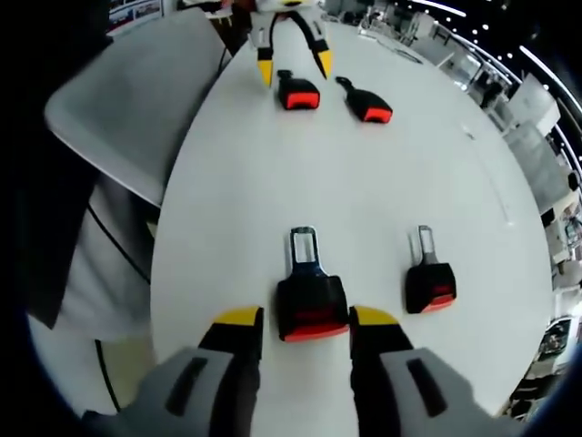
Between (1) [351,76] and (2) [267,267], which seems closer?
(2) [267,267]

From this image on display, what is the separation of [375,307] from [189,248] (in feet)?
0.559

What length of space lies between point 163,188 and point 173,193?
0.028 m

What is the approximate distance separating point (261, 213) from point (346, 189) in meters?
0.087

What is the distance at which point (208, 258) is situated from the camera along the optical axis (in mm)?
150

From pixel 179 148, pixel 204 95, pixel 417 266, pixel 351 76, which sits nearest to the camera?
pixel 417 266

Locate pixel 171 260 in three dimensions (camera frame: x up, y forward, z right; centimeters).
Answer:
(-3.4, 14.4, -11.4)

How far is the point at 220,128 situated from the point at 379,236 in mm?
223

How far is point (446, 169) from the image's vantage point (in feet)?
0.744

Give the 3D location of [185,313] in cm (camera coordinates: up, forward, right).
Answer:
(-7.6, 12.9, -9.4)

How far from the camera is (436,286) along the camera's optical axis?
0.127 meters

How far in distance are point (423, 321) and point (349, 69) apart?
0.493 m

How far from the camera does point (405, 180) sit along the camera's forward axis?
0.666ft

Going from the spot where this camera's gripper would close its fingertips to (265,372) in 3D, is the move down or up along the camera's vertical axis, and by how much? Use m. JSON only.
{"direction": "down", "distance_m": 0.057}

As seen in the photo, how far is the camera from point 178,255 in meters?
0.147

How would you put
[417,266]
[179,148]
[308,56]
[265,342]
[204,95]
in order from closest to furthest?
[265,342]
[417,266]
[179,148]
[204,95]
[308,56]

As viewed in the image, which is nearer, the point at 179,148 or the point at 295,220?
the point at 295,220

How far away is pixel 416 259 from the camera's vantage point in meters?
0.165

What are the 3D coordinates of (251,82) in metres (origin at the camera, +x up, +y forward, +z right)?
(0.246, 0.265, -0.081)

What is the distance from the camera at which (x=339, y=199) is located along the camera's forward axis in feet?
0.598

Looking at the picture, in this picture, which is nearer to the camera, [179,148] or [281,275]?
[281,275]

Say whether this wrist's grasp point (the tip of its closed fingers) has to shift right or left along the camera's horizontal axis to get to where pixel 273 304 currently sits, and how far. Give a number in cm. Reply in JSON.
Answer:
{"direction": "left", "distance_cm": 2.3}

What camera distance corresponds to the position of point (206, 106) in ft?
0.760

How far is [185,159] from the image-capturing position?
0.616ft

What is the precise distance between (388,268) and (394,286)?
0.71 inches

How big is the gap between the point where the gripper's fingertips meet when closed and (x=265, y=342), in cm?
4.3

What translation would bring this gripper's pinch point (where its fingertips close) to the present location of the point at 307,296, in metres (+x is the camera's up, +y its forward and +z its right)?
(0.015, -0.008, 0.003)
